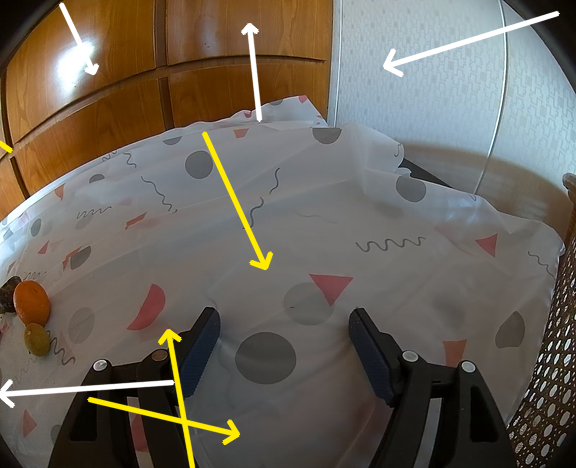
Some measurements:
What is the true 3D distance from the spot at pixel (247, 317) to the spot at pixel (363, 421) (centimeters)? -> roughly 8.3 cm
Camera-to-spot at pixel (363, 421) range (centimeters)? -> roughly 7.4 cm
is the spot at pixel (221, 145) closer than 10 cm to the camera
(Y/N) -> N
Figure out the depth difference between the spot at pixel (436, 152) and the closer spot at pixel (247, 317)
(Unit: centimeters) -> roughly 17.8 cm
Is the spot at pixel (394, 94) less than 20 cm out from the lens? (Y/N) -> N
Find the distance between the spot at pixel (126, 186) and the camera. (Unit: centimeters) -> roughly 21.0 cm
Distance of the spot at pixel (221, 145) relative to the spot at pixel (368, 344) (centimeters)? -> roughly 21.4 cm
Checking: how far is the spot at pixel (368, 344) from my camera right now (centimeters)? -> roughly 8.7 cm
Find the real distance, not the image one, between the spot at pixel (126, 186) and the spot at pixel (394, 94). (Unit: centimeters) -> roughly 47.5 cm
